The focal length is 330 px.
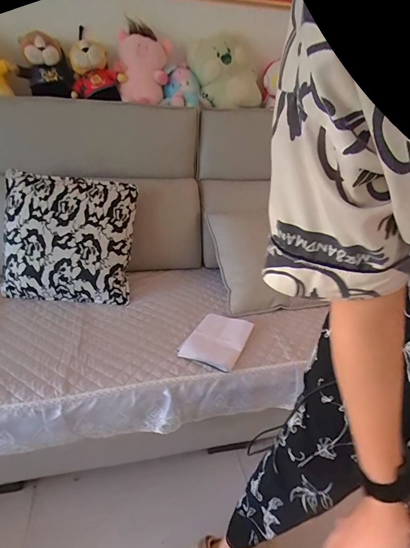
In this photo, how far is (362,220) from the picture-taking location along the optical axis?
0.691 feet

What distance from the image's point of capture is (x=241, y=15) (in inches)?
46.99

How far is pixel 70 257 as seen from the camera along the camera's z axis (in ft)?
3.308

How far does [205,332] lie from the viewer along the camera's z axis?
94.6 centimetres

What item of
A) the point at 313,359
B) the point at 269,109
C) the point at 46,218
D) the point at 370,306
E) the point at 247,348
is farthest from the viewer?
the point at 269,109

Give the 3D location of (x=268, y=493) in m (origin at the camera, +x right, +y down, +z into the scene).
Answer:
(0.125, 0.431, 0.653)

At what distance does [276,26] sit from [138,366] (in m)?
1.364

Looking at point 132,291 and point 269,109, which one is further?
point 269,109

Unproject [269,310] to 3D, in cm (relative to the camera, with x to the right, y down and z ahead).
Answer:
(20.4, 11.6, 105.5)

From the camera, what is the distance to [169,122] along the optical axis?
1.180 metres

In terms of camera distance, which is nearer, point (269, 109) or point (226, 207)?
point (226, 207)

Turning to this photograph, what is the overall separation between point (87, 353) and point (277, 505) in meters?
0.557

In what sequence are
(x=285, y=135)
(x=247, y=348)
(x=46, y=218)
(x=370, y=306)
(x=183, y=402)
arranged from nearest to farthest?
(x=285, y=135) → (x=370, y=306) → (x=183, y=402) → (x=247, y=348) → (x=46, y=218)

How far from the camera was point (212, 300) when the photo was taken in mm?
1125

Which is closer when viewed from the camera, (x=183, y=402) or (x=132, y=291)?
(x=183, y=402)

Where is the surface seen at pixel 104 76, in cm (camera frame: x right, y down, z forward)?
(-35.8, -69.8, 117.9)

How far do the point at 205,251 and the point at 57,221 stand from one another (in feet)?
1.739

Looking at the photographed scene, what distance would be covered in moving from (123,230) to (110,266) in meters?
0.123

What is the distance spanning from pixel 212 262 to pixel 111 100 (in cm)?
68.8

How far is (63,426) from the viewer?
74.4 cm

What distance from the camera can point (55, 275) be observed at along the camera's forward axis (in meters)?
1.005

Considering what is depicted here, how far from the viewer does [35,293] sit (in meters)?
1.043

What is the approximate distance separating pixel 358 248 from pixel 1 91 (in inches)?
50.99
